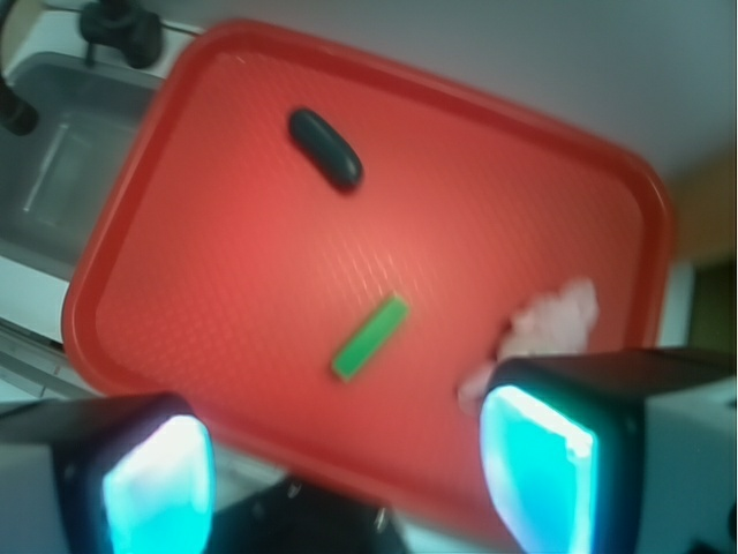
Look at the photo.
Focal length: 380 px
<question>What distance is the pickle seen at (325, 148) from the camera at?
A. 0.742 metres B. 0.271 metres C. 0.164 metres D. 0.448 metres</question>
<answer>B</answer>
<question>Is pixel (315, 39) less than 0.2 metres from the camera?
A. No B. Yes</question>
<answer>A</answer>
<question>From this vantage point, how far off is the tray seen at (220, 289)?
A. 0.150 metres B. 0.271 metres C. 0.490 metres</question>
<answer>B</answer>
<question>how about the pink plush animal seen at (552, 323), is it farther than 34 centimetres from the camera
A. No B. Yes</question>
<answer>A</answer>
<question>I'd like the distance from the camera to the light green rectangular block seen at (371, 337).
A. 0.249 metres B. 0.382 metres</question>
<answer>A</answer>
